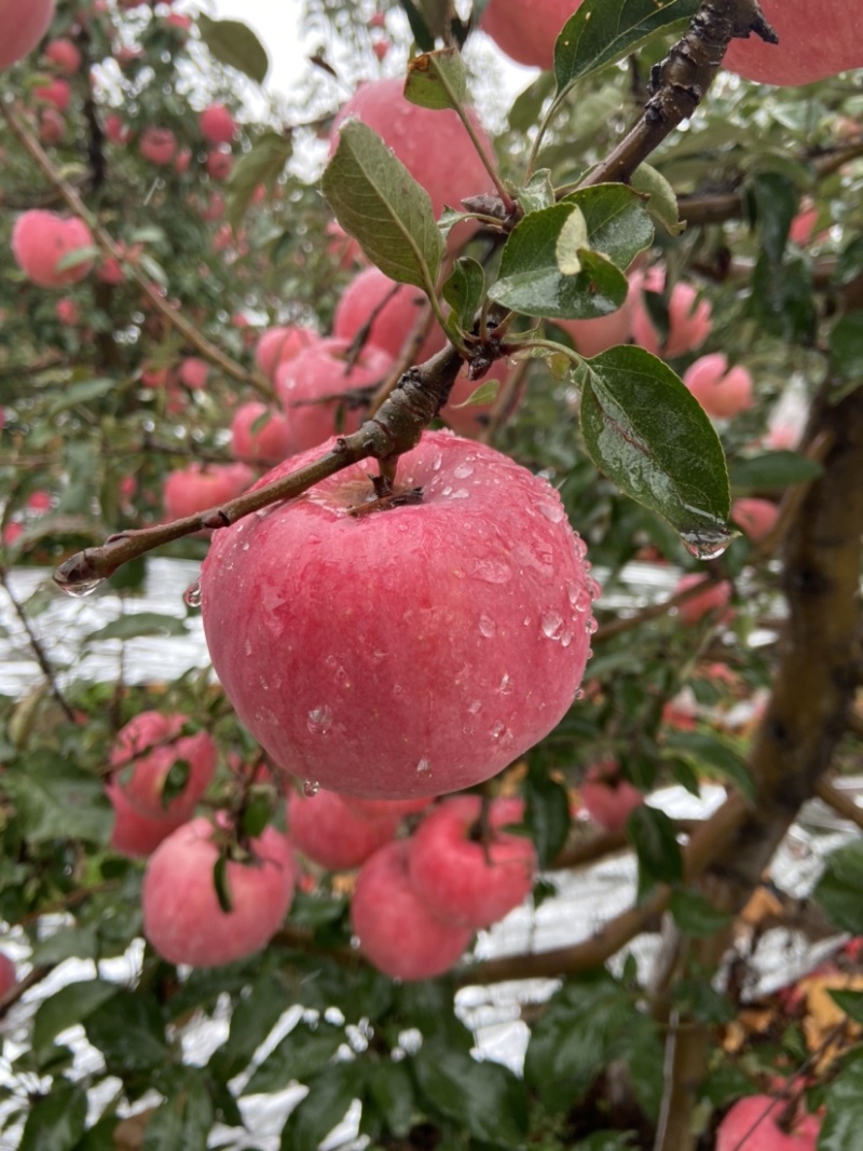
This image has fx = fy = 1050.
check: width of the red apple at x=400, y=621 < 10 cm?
yep
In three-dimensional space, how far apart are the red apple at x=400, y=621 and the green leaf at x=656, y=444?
6.9 cm
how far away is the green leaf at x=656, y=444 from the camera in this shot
21.3 cm
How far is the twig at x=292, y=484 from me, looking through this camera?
22.4 cm
